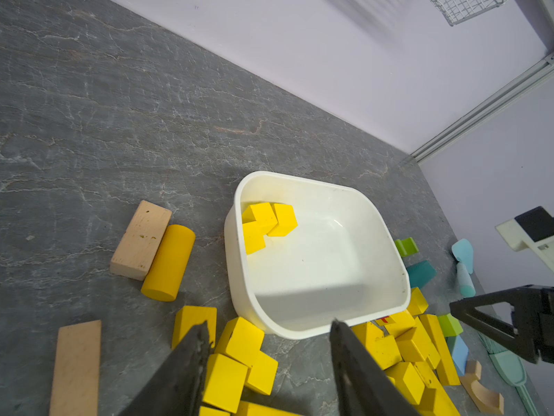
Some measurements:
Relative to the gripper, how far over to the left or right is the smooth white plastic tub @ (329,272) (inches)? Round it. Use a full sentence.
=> Measured left/right from the fingertips, the smooth white plastic tub @ (329,272) sits 4 in right.
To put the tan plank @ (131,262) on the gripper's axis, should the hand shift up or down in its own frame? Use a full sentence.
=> In the end effector's frame, the vertical direction toward the tan plank @ (131,262) is down.
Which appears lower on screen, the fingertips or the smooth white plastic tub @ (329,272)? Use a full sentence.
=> The fingertips are lower in the frame.
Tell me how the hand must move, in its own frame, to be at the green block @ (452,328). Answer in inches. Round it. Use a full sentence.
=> Using the gripper's own axes, the move from the fingertips to the green block @ (452,328) is 12 in right, 10 in down and 8 in forward.
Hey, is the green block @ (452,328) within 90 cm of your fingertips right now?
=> yes
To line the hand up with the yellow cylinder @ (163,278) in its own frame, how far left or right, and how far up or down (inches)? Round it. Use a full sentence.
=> In gripper coordinates, pointing the fingers straight at the yellow cylinder @ (163,278) calls for a shift of 3 in left and 2 in down.
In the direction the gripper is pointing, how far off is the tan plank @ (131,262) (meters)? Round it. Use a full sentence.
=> Along the gripper's pointing direction, the tan plank @ (131,262) lies ahead of the fingertips by 0.09 m.
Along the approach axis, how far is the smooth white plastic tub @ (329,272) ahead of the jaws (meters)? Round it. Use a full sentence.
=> For the fingertips to be even with the smooth white plastic tub @ (329,272), the arm must advance 0.20 m.
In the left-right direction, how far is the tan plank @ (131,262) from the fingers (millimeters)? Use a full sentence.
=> Measured sideways from the fingers, the position of the tan plank @ (131,262) is 109 mm left.
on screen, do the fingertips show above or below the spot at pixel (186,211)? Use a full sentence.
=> The fingertips appear below the spot at pixel (186,211) in the photo.
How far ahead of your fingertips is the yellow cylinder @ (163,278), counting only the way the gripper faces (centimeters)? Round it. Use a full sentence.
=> The approach depth from the fingertips to the yellow cylinder @ (163,278) is about 9 cm.
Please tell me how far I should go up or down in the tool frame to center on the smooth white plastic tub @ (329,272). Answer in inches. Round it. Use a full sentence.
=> For the arm to point straight at the smooth white plastic tub @ (329,272), its up/down shift in the gripper's own frame is 6 in down.
